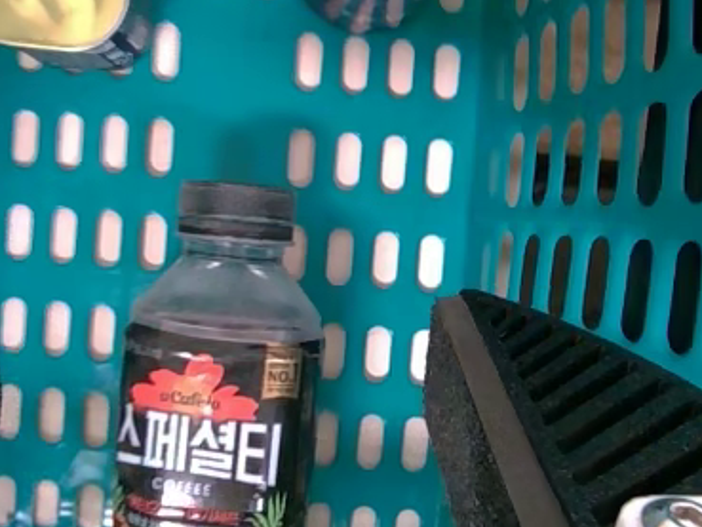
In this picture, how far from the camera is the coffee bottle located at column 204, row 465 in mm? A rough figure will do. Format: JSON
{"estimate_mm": 225}
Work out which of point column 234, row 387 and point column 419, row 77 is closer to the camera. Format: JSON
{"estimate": "point column 234, row 387"}
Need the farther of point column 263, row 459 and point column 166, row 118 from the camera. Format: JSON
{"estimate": "point column 166, row 118"}
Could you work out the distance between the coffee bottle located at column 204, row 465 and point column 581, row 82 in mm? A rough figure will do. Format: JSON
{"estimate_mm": 161}
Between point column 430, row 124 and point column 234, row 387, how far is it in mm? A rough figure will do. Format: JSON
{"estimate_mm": 133}
